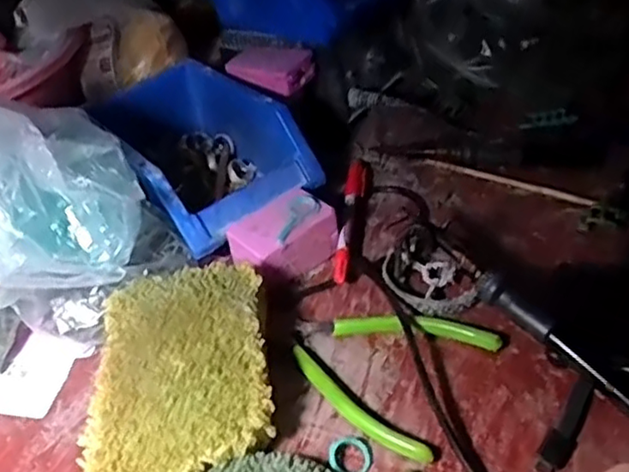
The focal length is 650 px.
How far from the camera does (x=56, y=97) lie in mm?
596

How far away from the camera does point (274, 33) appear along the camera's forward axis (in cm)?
58.5

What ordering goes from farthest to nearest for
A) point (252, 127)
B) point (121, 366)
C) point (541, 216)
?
point (252, 127)
point (541, 216)
point (121, 366)

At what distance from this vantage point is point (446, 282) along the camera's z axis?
0.44m

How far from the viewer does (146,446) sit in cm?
33.6

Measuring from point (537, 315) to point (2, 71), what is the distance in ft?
1.48

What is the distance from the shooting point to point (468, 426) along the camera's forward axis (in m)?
0.36

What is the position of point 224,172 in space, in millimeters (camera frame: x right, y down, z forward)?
(-75, -53, 542)

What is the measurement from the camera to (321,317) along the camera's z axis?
1.426 feet

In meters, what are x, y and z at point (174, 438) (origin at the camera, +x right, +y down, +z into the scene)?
(-0.072, 0.104, 0.336)

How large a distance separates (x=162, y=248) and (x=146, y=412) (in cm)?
13.5

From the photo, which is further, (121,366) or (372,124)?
(372,124)

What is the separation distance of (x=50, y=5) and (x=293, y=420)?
469 mm

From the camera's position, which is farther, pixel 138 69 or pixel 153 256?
pixel 138 69

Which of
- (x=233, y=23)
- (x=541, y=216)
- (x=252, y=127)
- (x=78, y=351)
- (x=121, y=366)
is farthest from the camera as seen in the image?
(x=233, y=23)

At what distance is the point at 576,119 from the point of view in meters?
0.58

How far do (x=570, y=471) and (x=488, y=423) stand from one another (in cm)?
4.7

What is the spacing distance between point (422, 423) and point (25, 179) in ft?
0.86

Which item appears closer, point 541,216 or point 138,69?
point 541,216

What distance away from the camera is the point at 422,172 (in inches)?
21.79

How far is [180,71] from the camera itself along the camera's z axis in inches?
22.81

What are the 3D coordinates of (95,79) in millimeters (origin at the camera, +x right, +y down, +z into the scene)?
(-205, -146, 612)
